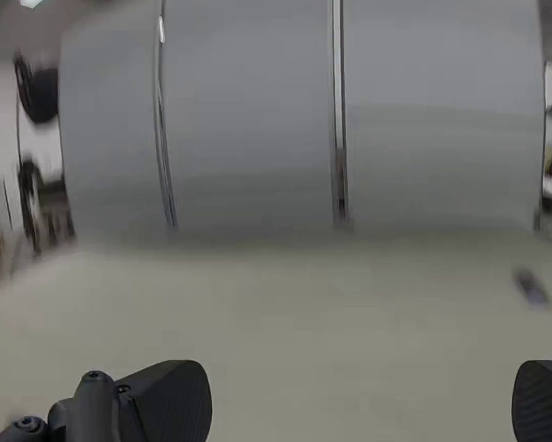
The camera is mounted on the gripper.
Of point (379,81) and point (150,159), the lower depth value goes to point (379,81).
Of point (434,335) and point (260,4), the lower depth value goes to point (434,335).
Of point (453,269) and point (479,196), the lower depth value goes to point (453,269).
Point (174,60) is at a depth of 5 feet.
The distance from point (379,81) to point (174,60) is 4 feet.
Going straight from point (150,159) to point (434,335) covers 6 feet.
